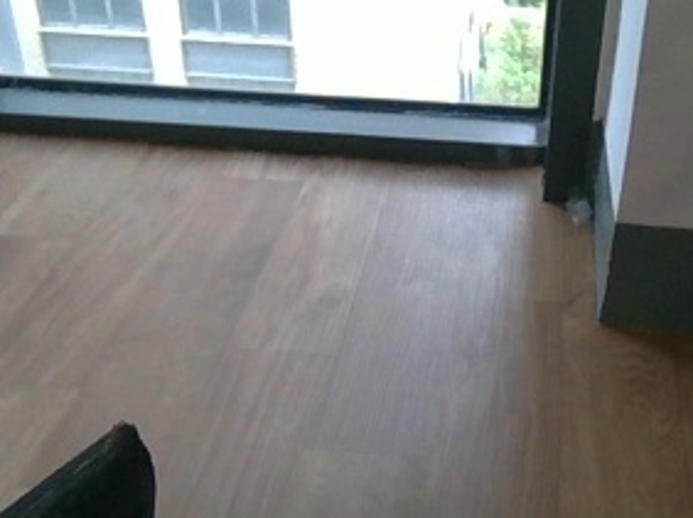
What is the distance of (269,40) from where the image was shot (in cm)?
145.2

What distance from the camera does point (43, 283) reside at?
1058mm

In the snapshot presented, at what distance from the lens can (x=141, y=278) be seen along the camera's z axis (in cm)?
105.5

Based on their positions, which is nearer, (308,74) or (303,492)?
(303,492)

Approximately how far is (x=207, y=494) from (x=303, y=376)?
6.09 inches

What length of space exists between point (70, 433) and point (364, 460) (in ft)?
0.832

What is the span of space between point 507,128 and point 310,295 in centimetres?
44.6

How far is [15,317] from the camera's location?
1008 mm

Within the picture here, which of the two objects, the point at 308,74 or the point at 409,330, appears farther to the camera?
the point at 308,74

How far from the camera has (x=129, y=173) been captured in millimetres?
1266

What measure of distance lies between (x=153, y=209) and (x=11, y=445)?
396 millimetres

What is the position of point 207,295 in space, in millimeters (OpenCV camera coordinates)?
(-138, 37, 1019)

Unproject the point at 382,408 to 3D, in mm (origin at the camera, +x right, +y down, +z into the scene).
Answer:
(33, 130, 854)

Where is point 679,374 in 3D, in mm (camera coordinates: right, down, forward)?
(300, 104, 858)

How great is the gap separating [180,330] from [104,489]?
0.894 meters

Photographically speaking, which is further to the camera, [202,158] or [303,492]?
[202,158]

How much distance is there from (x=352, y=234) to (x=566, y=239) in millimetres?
238

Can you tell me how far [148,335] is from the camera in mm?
968

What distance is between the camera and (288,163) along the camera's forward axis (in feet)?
4.161

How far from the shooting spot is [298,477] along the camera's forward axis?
31.27 inches

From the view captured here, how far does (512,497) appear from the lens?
2.488 feet
